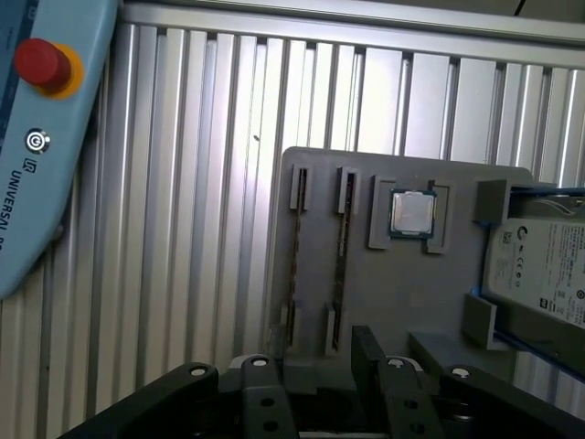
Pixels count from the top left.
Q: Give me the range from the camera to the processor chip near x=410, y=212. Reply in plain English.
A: Its depth is about 11.1in.
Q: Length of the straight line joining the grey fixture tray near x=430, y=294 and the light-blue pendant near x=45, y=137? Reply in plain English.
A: They're about 12.3in apart.
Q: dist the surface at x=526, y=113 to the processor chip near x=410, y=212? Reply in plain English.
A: About 5.2in apart.
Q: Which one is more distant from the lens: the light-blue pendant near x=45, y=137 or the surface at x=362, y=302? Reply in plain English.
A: The surface at x=362, y=302, it's more distant.
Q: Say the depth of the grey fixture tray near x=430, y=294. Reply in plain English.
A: About 11.7in from the camera.
